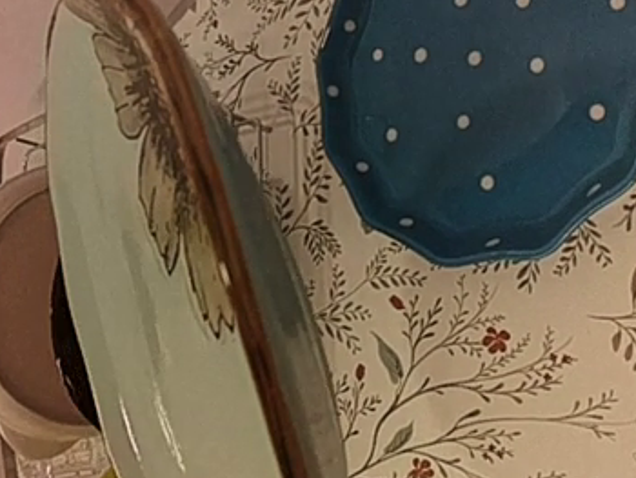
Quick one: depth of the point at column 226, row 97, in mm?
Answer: about 443mm
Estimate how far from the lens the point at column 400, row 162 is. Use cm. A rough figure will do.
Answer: about 32cm
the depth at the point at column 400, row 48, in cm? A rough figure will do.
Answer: about 32cm
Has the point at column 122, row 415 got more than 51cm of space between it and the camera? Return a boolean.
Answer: false
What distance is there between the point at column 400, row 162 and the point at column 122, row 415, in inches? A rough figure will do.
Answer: about 7in
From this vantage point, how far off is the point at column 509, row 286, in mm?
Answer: about 291mm
